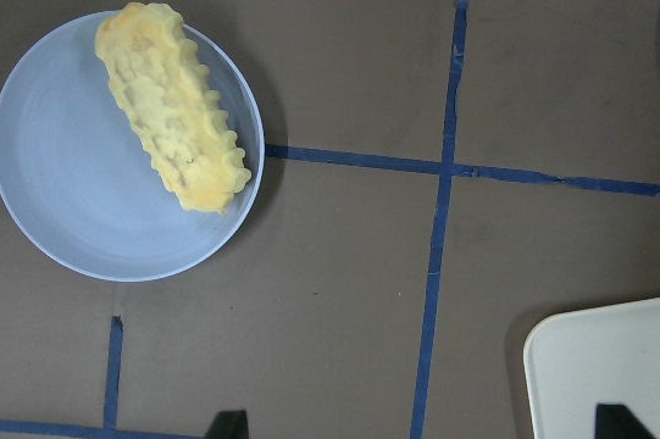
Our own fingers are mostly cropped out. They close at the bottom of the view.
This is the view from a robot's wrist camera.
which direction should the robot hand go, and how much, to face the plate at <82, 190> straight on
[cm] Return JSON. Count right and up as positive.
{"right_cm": -24, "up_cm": 5}

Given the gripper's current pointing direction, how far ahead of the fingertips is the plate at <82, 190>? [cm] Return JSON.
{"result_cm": 28}

